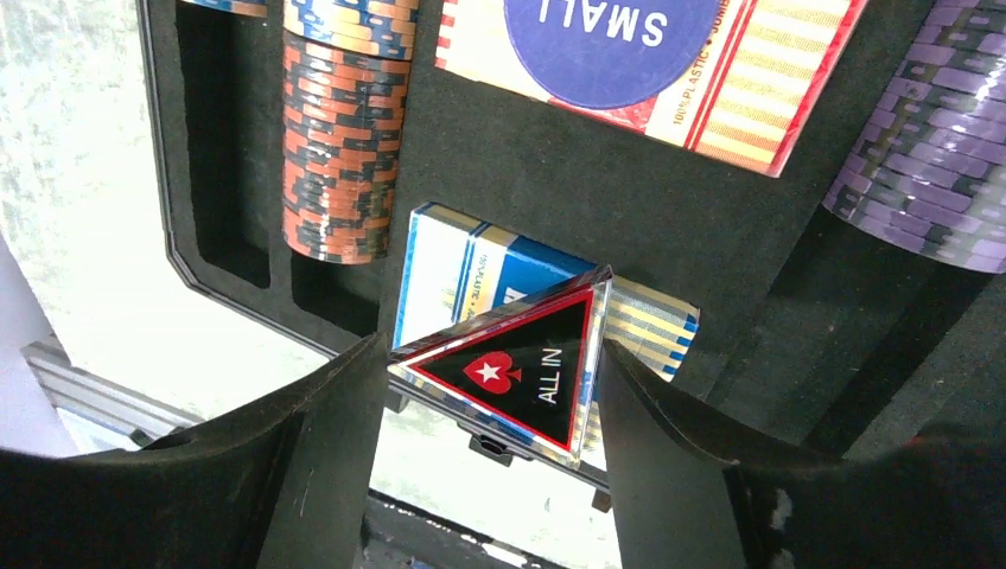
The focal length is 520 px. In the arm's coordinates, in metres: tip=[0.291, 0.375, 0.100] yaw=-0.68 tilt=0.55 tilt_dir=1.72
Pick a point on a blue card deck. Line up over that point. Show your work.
Blue card deck: pixel (458, 277)
Where the gripper would land: (492, 346)
Gap right in the picture ≈ -0.019 m
Gap up in the picture ≈ 0.012 m
Picture right, in the arm's axes = (cos(yaw), sin(yaw)) = (cos(-0.68), sin(-0.68)) = (0.778, -0.629)
Picture up, in the arm's axes = (-sin(yaw), cos(yaw)) = (0.629, 0.778)
Move = gap right × picture right + gap up × picture up = -0.019 × (0.778, -0.629) + 0.012 × (0.629, 0.778) = (-0.007, 0.021) m
Target = tip + move = (0.291, 0.375) + (-0.007, 0.021) = (0.284, 0.396) m
Distance to move = √((-0.007)² + 0.021²) = 0.022 m
Lined up before moving (within 0.02 m)? 0.022 ≥ 0.02, so no
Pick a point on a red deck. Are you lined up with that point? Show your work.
Red deck: pixel (761, 83)
Where the gripper would land: (492, 346)
Gap right in the picture ≈ 0.056 m
Gap up in the picture ≈ 0.072 m
Picture right, in the arm's axes = (cos(yaw), sin(yaw)) = (cos(-0.68), sin(-0.68)) = (0.778, -0.629)
Picture up, in the arm's axes = (-sin(yaw), cos(yaw)) = (0.629, 0.778)
Move = gap right × picture right + gap up × picture up = 0.056 × (0.778, -0.629) + 0.072 × (0.629, 0.778) = (0.089, 0.021) m
Target = tip + move = (0.291, 0.375) + (0.089, 0.021) = (0.380, 0.396) m
Distance to move = √(0.089² + 0.021²) = 0.091 m
Lined up (within 0.02 m)? 0.091 ≥ 0.02, so no
